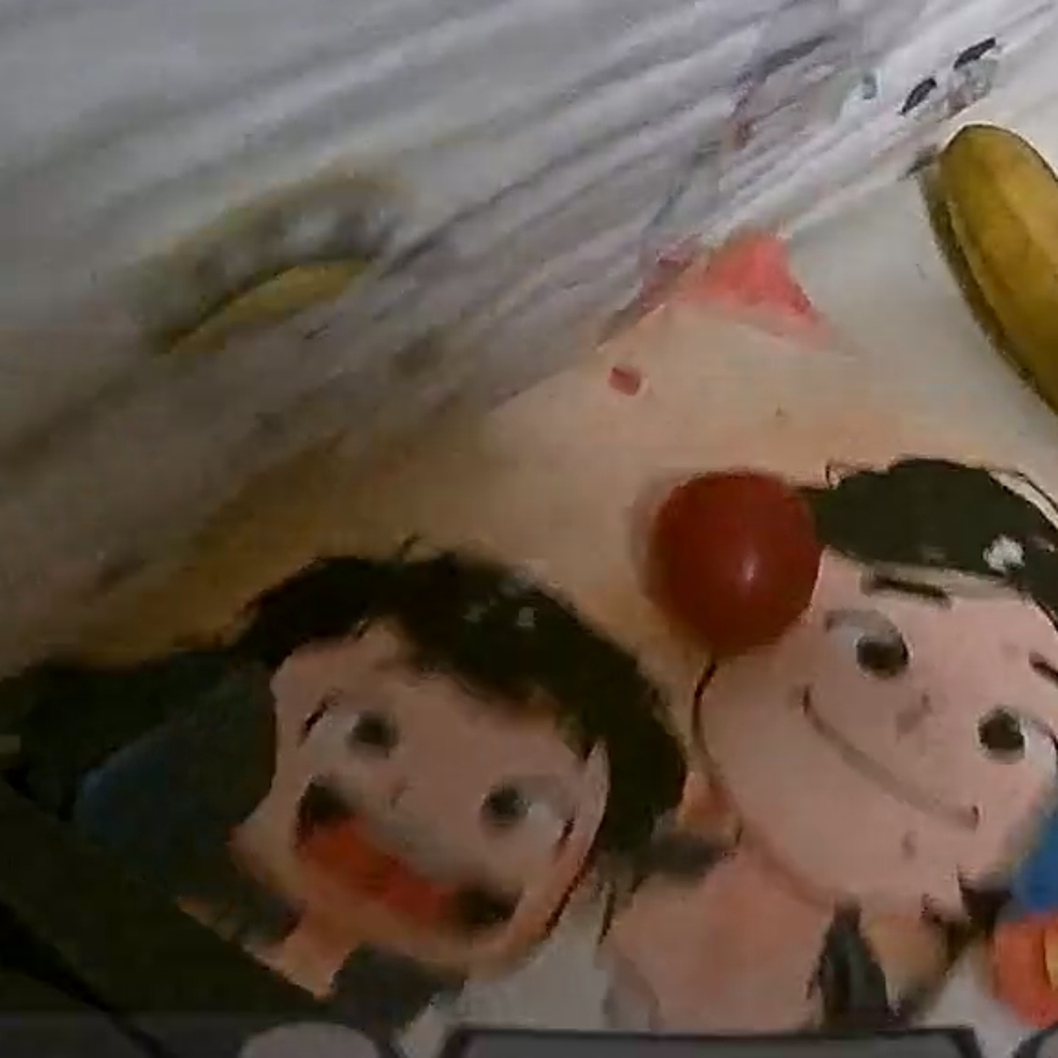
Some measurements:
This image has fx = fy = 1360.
With the small red round fruit at pixel column 734, row 560 as the fixed target, is the cartoon-printed cloth at pixel column 881, row 771 moved down or up in the image?
a: up
b: down
Answer: a: up
Robot gripper fingers open to 3 inches: is the small red round fruit at pixel column 734, row 560 narrow enough to fit between them?
a: Yes
b: No
Answer: a: Yes
Horizontally speaking, does the cartoon-printed cloth at pixel column 881, row 771 need to move left or right to be in the middle of the image?
a: right
b: left
Answer: b: left
Should the small red round fruit at pixel column 734, row 560 go left or right if it is to be horizontally centred in this photo?
a: right
b: left
Answer: b: left
